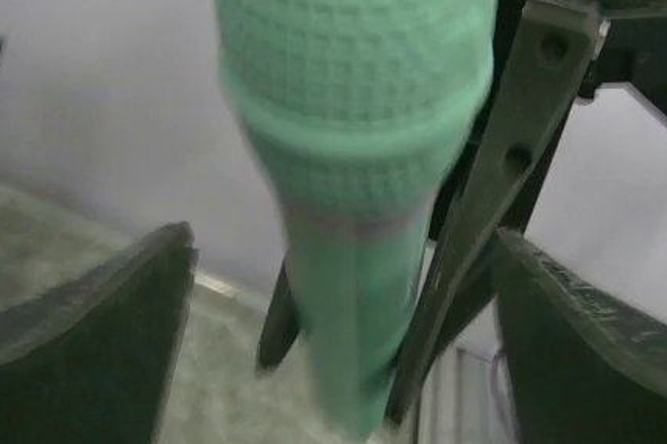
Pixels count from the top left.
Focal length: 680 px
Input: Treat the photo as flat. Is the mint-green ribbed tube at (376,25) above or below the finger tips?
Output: above
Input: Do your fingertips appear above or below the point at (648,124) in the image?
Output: below
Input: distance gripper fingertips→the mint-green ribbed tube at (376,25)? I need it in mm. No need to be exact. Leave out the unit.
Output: 71
